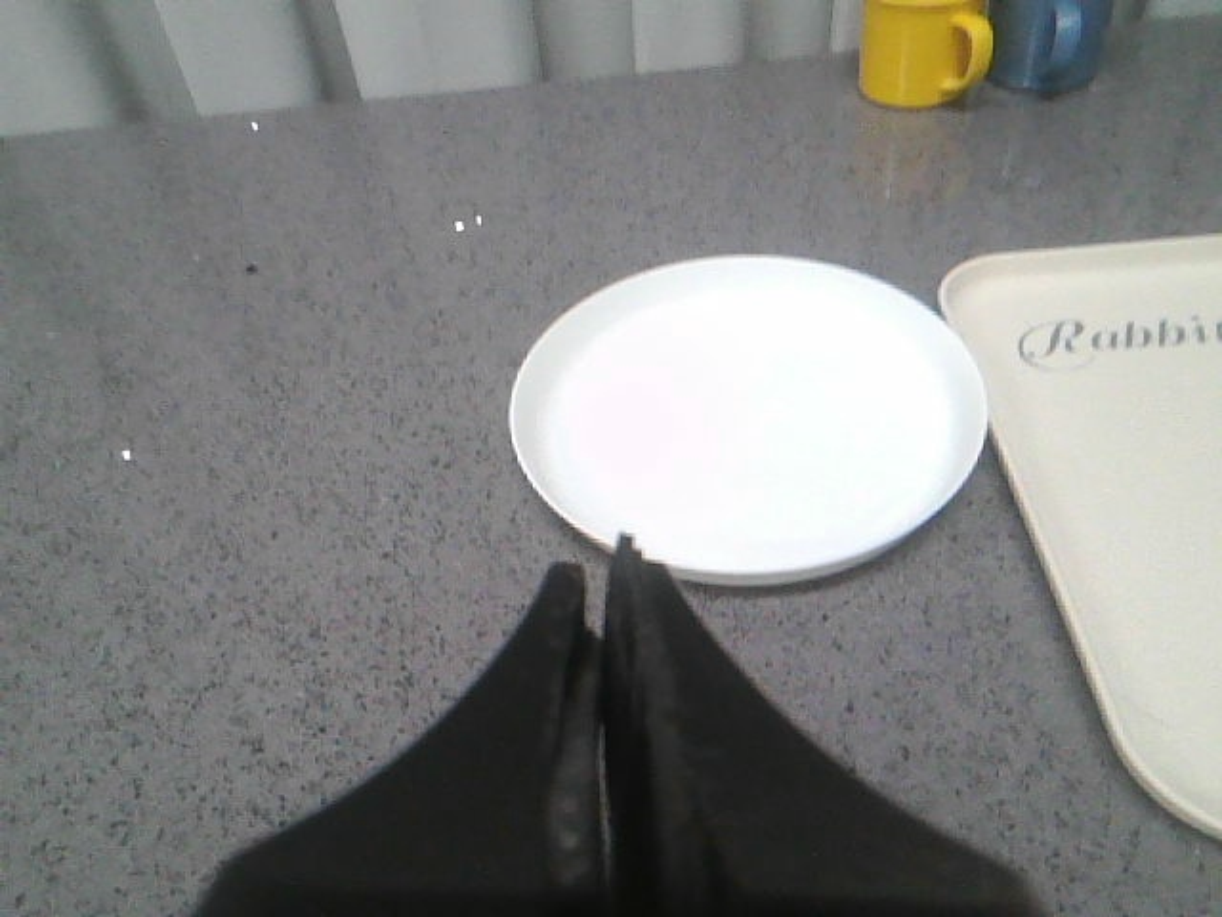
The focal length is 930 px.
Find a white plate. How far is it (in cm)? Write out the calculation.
Pixel: (753, 415)
Endpoints: (510, 420), (986, 420)
Apparent size = 986 − 510 = 476 px
True size ≈ 18.0 cm
Depth = focal length × true size ÷ apparent size = 930 × 18.0 ÷ 476 = 35.2 cm
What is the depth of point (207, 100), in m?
0.67
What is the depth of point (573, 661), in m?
0.10
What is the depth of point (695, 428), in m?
0.39
